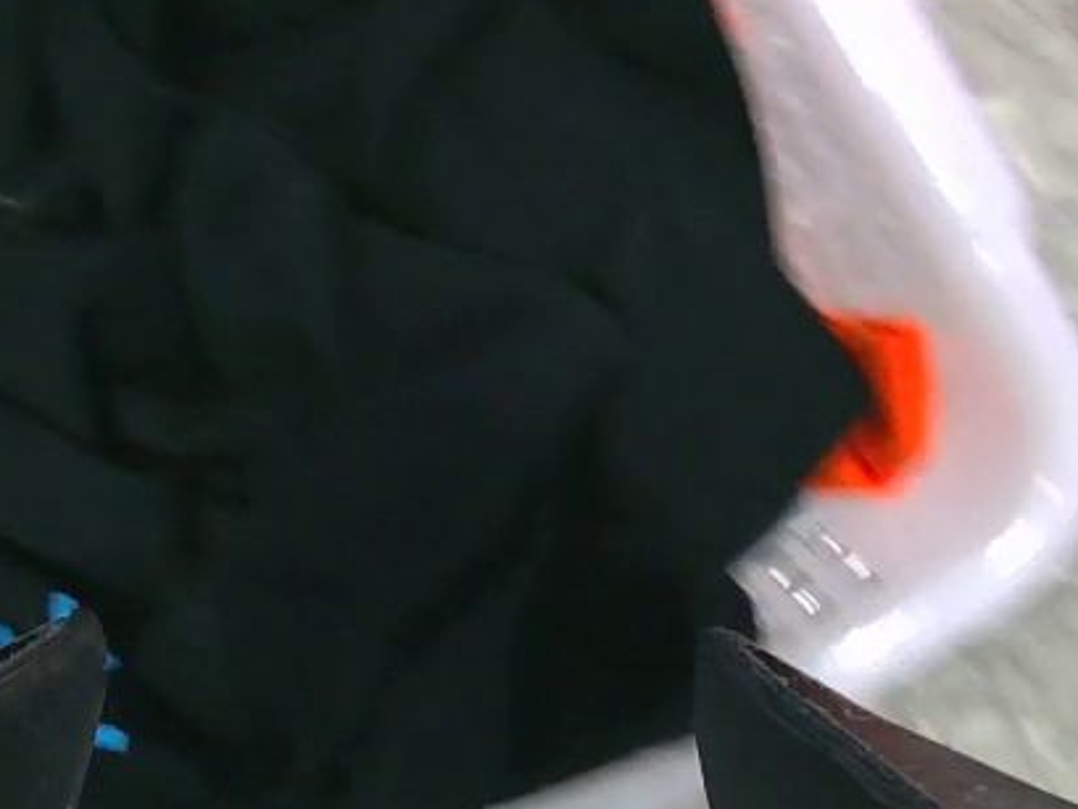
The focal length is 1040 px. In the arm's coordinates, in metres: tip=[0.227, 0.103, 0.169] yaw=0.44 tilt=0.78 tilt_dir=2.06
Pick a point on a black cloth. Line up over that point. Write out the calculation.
Black cloth: at (262, 270)
Going straight down, the gripper lands at: (414, 607)
Error right in the picture ≈ -0.029 m
Error up in the picture ≈ 0.060 m
Picture right, in the arm's axes = (cos(yaw), sin(yaw)) = (cos(0.44), sin(0.44)) = (0.905, 0.426)
Picture up, in the arm's axes = (-sin(yaw), cos(yaw)) = (-0.426, 0.905)
Move = error right · picture right + error up · picture up = -0.029 · (0.905, 0.426) + 0.060 · (-0.426, 0.905) = (-0.052, 0.042) m
New position = tip + move = (0.227, 0.103) + (-0.052, 0.042) = (0.175, 0.145) m
Distance to move = √((-0.052)² + 0.042²) = 0.067 m
Already lined up (within 0.02 m)? 0.067 ≥ 0.02, so no
